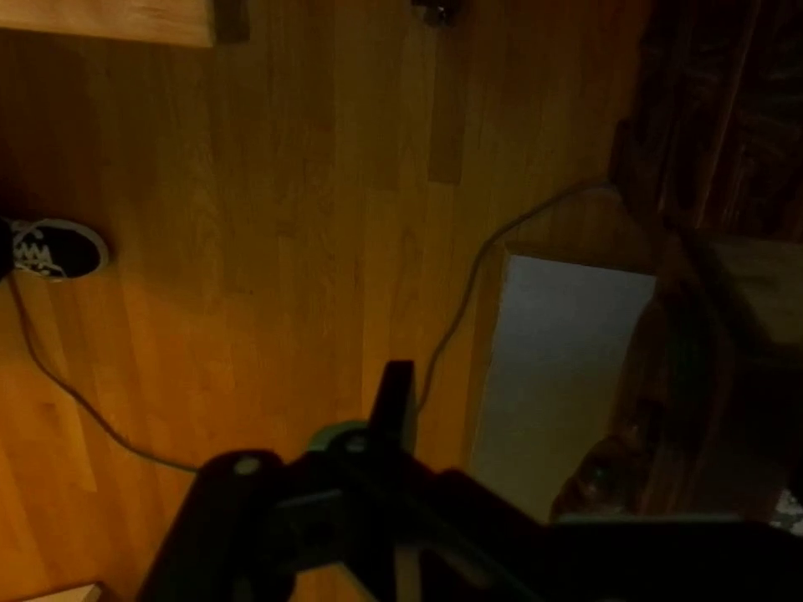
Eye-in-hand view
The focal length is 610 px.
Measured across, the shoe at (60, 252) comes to 12.0 centimeters.
